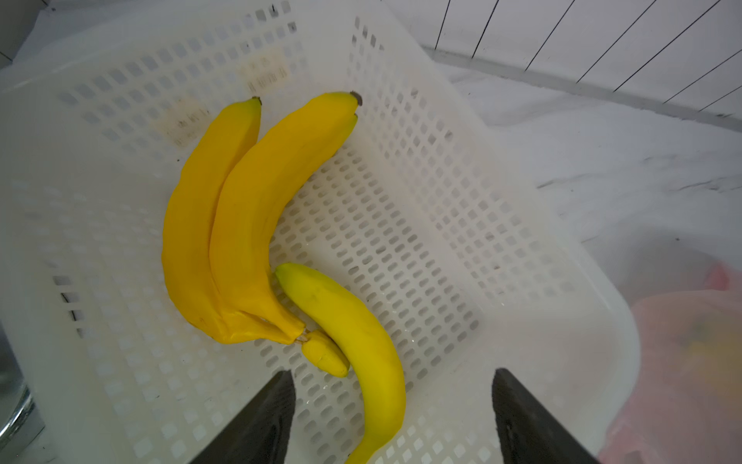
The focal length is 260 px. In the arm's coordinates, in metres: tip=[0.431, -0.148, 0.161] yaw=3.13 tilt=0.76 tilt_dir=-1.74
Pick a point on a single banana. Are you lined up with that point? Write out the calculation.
Single banana: at (353, 338)
Going straight down, the gripper lands at: (362, 346)
Offset right in the picture: about -0.007 m
Offset up in the picture: about 0.005 m
Picture right, in the arm's axes = (cos(yaw), sin(yaw)) = (cos(3.13), sin(3.13)) = (-1.000, 0.012)
Picture up, in the arm's axes = (-sin(yaw), cos(yaw)) = (-0.012, -1.000)
Move = offset right * picture right + offset up * picture up = -0.007 * (-1.000, 0.012) + 0.005 * (-0.012, -1.000) = (0.007, -0.005) m
Target = tip + move = (0.431, -0.148) + (0.007, -0.005) = (0.438, -0.153) m
Length of the move = sqrt(0.007^2 + (-0.005)^2) = 0.009 m
Lined up (within 0.02 m)? 0.009 < 0.02, so yes
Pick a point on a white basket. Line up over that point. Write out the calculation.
White basket: at (522, 225)
Going straight down, the gripper lands at: (362, 346)
Offset right in the picture: about 0.101 m
Offset up in the picture: about 0.075 m
Picture right, in the arm's axes = (cos(yaw), sin(yaw)) = (cos(3.13), sin(3.13)) = (-1.000, 0.012)
Picture up, in the arm's axes = (-sin(yaw), cos(yaw)) = (-0.012, -1.000)
Move = offset right * picture right + offset up * picture up = 0.101 * (-1.000, 0.012) + 0.075 * (-0.012, -1.000) = (-0.102, -0.074) m
Target = tip + move = (0.431, -0.148) + (-0.102, -0.074) = (0.329, -0.222) m
Length of the move = sqrt((-0.102)^2 + (-0.074)^2) = 0.126 m
Lined up before moving (within 0.02 m)? 0.126 >= 0.02, so no
